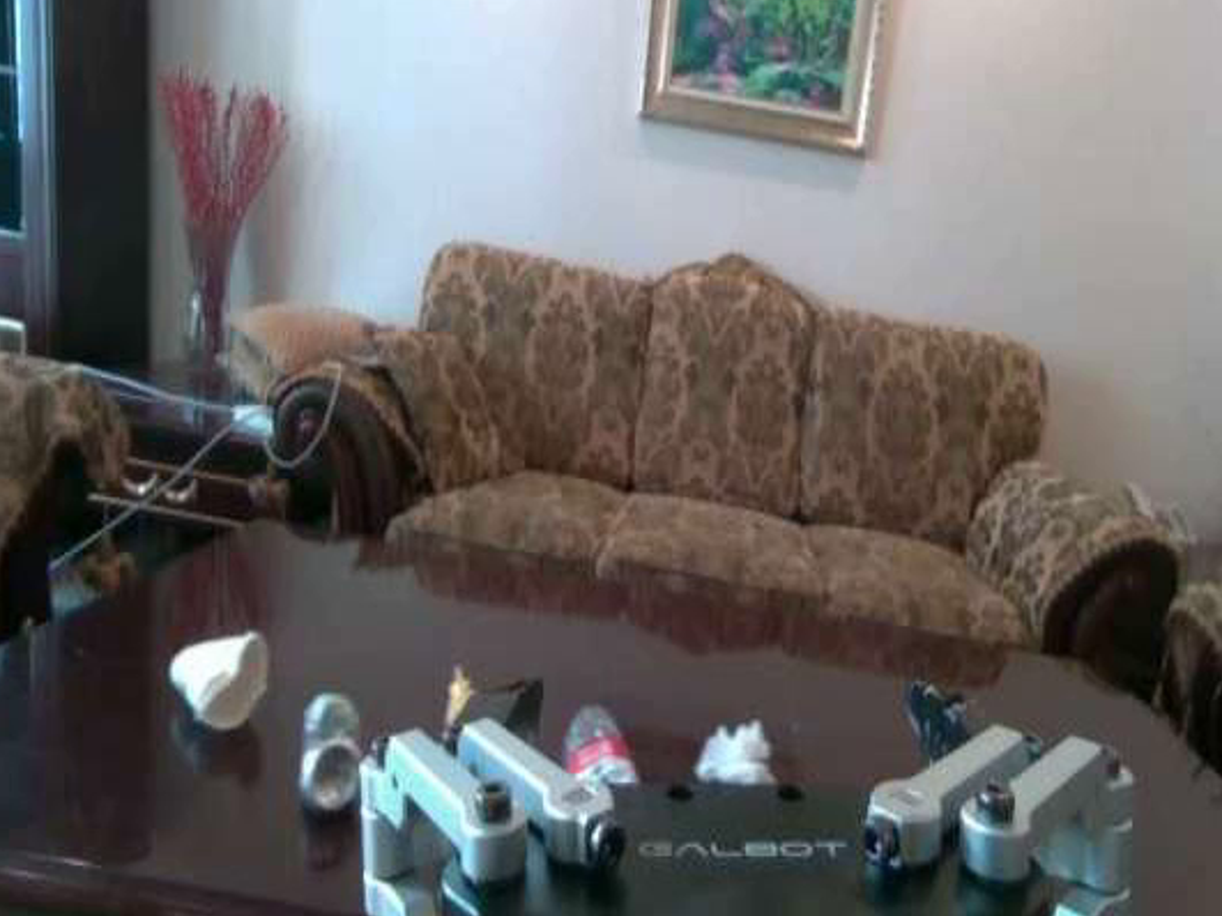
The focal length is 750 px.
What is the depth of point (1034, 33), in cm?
256.9
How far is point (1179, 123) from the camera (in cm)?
257.3
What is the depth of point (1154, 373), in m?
2.658
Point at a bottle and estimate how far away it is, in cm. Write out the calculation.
Location: (597, 758)
Edges: (564, 745), (627, 745)
Size in pixels = 627 - 564 = 63 px
Actual size: about 7.2 cm
Depth = focal length * actual size / size in pixels = 750 * 7.2 / 63 = 85.7 cm
